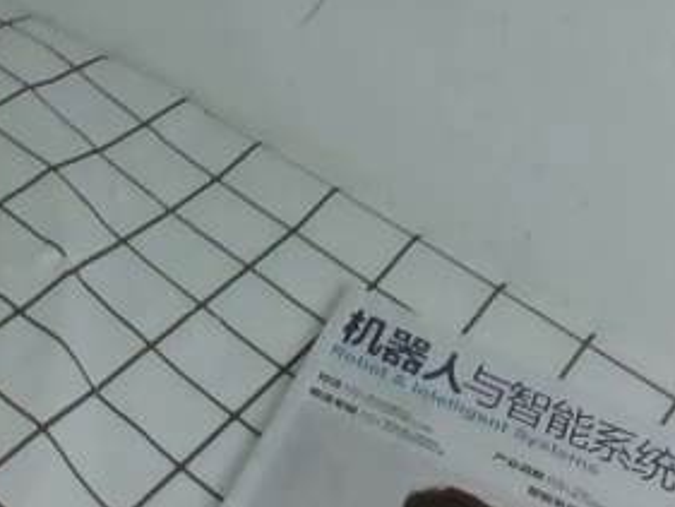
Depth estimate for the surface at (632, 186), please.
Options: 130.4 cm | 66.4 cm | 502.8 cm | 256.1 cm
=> 66.4 cm
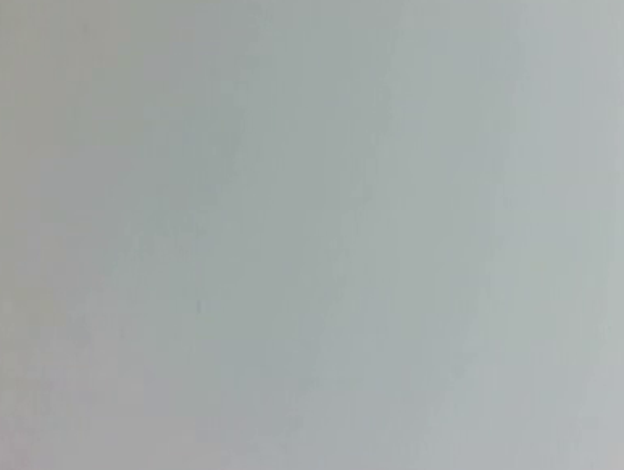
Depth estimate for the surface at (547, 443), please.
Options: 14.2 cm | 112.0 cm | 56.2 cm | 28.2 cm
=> 56.2 cm
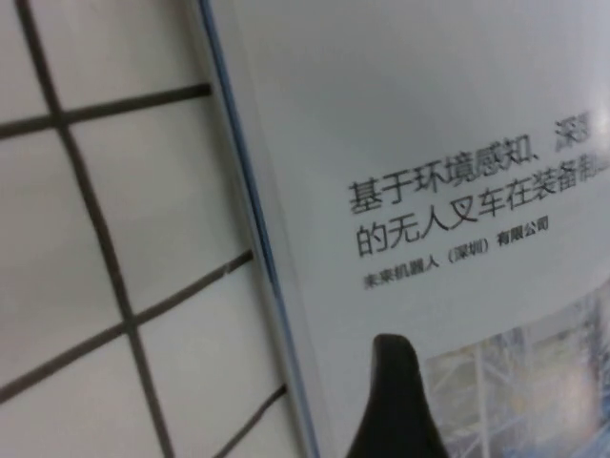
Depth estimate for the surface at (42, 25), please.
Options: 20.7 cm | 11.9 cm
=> 11.9 cm
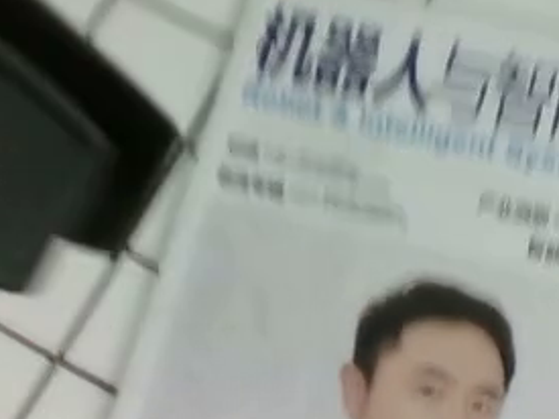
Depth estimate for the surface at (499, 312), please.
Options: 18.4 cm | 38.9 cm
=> 38.9 cm
